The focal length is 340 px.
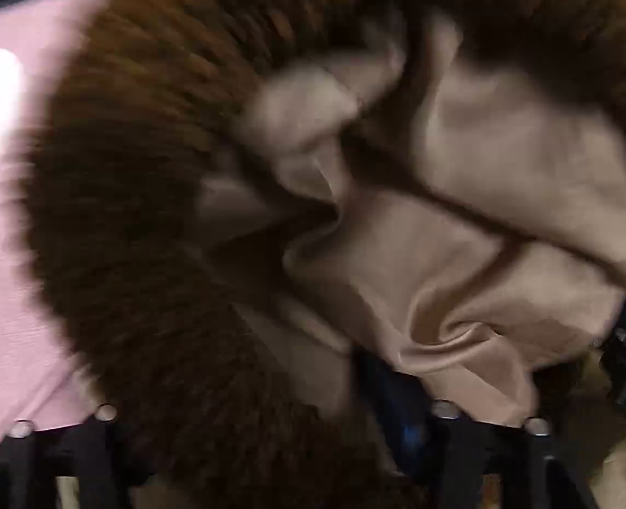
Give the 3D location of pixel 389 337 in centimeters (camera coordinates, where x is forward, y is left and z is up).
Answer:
(9.0, -2.2, -2.3)

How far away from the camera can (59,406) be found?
104 mm

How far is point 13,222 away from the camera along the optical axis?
3.65 inches

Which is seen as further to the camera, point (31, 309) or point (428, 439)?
point (31, 309)

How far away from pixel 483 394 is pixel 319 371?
0.064 metres

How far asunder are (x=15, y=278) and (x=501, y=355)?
18.9cm

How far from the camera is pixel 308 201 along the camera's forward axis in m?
0.086

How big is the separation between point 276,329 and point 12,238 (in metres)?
0.112

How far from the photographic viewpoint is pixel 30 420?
0.099 meters

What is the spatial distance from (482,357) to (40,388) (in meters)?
0.178

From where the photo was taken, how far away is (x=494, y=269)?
0.282 feet

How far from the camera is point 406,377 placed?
0.091 metres

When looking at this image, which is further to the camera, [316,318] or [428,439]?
[316,318]

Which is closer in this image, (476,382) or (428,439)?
(428,439)

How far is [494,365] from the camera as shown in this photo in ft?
0.338

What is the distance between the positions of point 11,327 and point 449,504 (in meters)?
0.162

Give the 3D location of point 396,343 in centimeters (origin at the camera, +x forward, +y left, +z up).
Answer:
(9.1, -2.4, -2.5)

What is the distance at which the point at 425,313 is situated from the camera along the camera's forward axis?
91 mm

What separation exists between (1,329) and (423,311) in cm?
16.4

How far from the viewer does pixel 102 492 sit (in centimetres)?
4.3

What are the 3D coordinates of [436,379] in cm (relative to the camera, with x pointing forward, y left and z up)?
(9.8, -4.1, -4.0)
